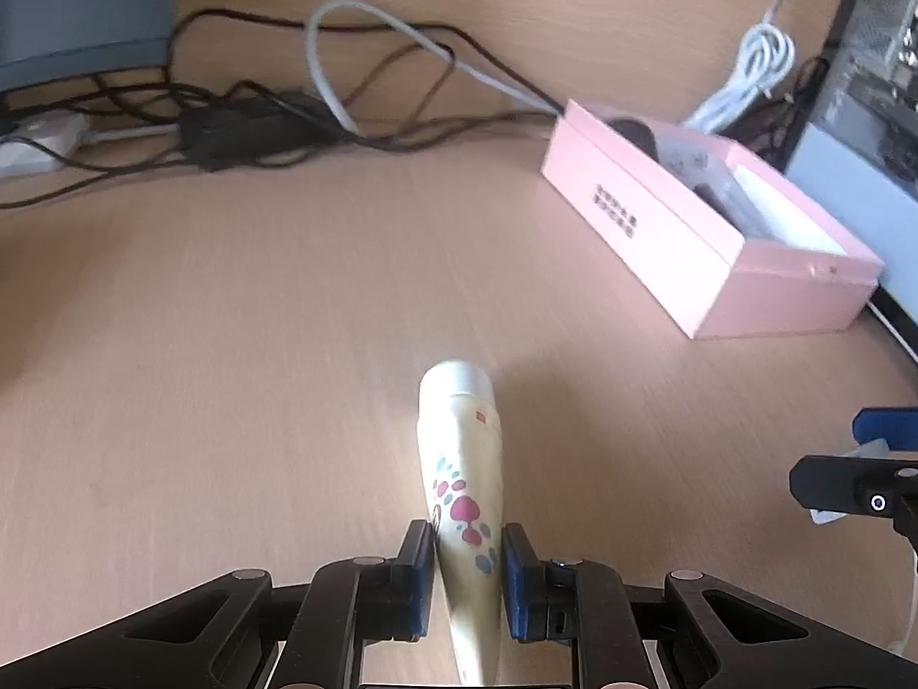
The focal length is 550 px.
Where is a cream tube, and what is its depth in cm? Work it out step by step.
Location: (458, 428)
Opposite edges: (434, 526), (501, 519)
Size in pixels = √((501 - 434)² + (526 - 519)²) = 67 px
Actual size ≈ 1.7 cm
Depth = focal length × actual size / size in pixels = 550 × 1.7 / 67 = 14.0 cm
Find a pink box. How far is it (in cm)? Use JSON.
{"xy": [809, 276], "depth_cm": 28.3}
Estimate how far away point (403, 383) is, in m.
0.22
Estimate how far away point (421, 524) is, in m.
0.13
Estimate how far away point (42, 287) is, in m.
0.21
